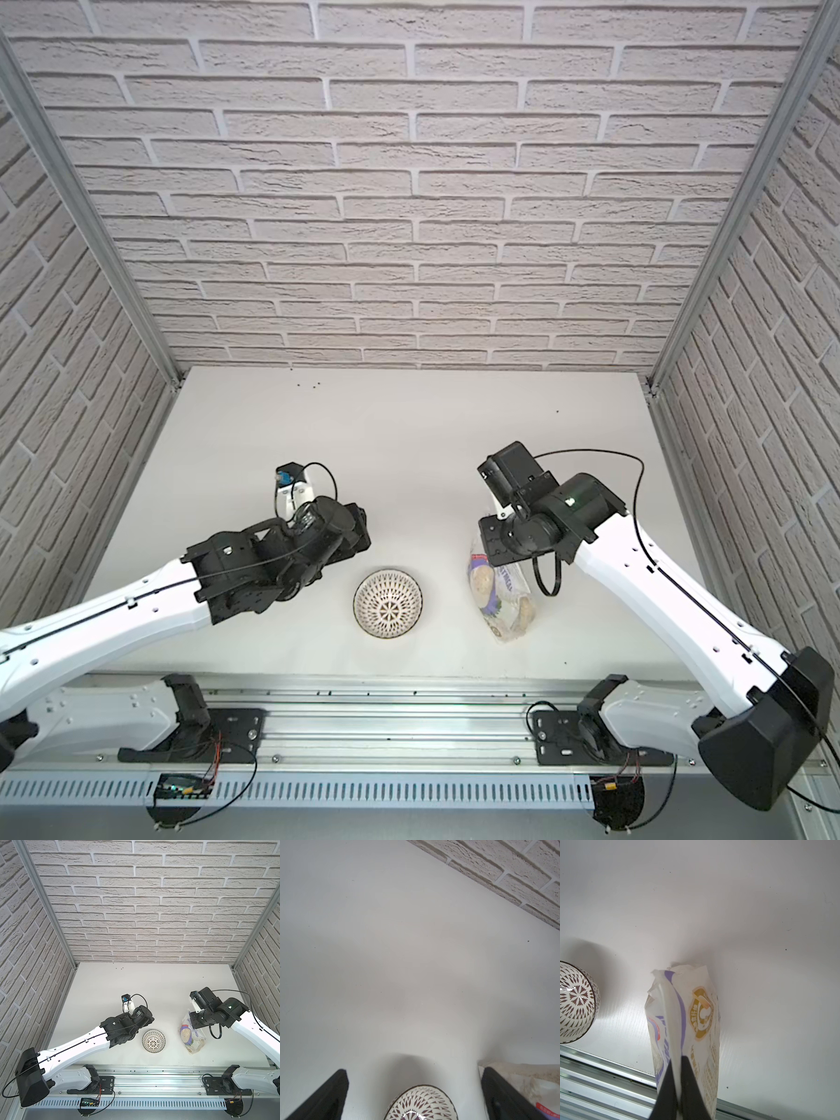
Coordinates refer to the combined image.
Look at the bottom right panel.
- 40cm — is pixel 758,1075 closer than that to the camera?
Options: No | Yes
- Yes
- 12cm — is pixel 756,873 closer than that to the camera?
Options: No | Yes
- No
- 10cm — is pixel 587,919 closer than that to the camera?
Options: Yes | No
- No
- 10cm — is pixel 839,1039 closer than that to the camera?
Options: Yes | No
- No
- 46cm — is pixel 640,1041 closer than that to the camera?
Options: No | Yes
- Yes
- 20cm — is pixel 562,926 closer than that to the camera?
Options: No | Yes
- No
